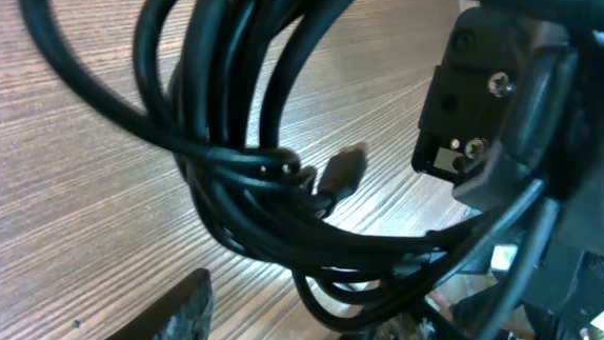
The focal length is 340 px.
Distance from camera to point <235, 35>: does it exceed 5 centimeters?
yes
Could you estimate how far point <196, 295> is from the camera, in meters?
0.079 meters
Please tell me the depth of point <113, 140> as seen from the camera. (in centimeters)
23.5 centimeters
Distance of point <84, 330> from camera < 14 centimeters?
no
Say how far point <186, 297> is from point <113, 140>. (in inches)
7.9 inches
